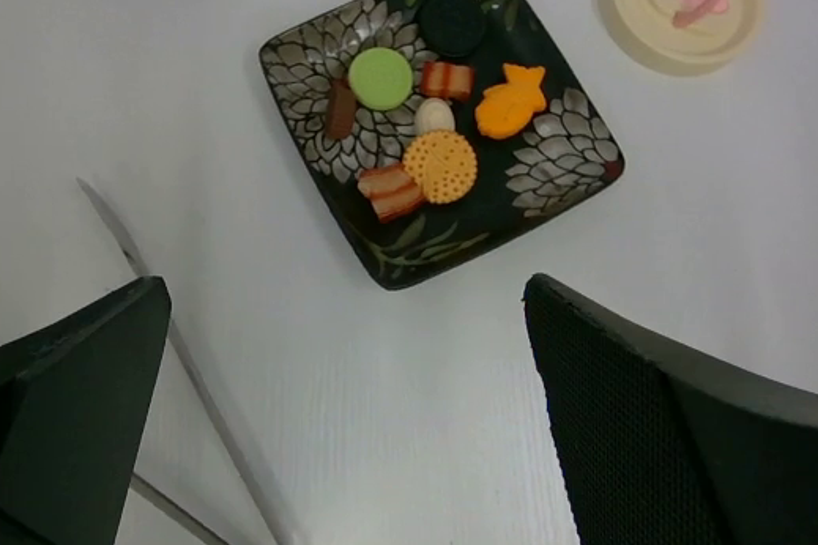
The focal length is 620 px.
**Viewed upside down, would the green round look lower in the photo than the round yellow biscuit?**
yes

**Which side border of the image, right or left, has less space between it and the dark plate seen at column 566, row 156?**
right

